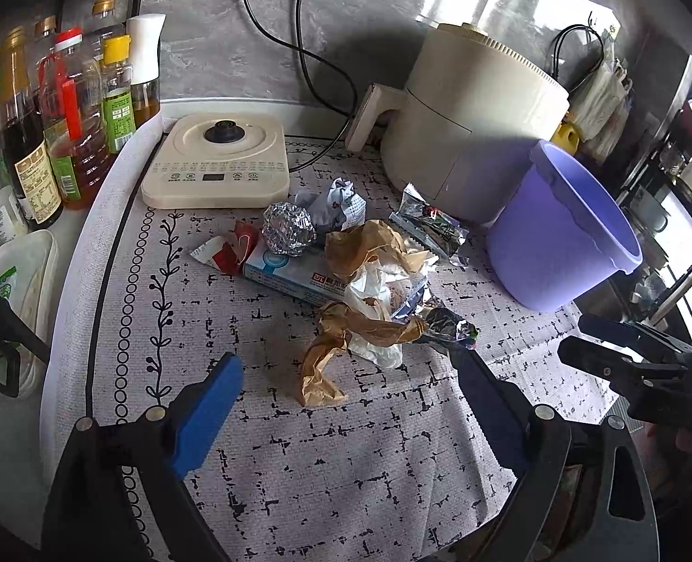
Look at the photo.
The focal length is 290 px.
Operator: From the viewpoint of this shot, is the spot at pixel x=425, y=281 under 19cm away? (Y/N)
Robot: N
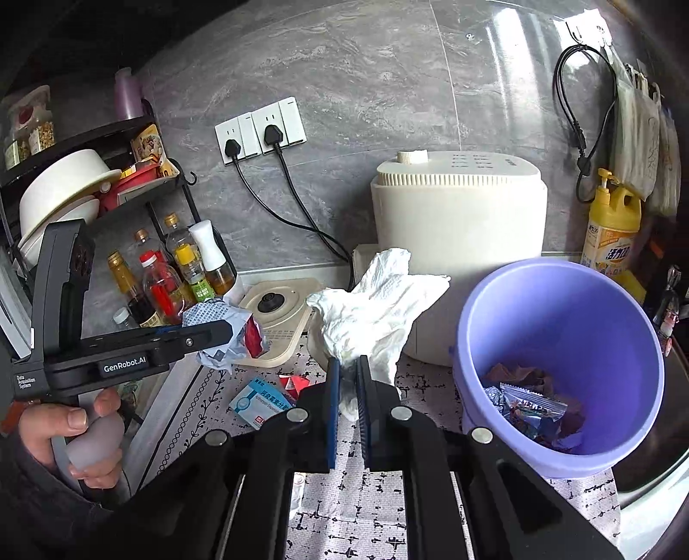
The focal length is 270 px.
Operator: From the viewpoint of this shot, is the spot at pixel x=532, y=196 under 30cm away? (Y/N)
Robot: Y
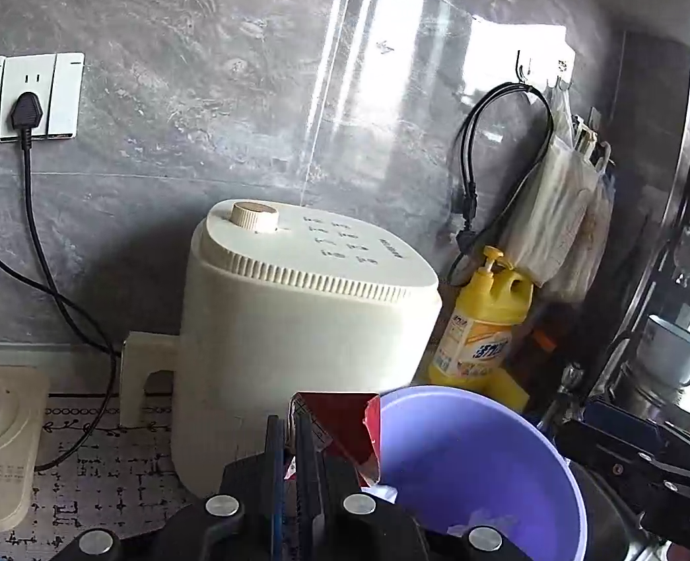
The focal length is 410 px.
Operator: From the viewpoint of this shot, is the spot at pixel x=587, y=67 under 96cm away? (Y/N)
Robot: Y
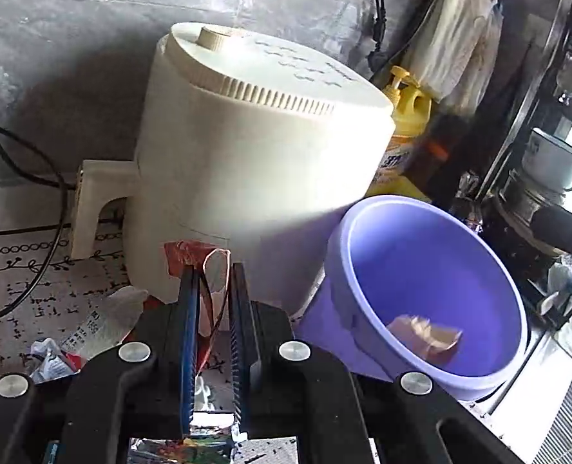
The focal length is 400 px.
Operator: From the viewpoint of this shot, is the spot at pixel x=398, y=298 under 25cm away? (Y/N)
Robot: N
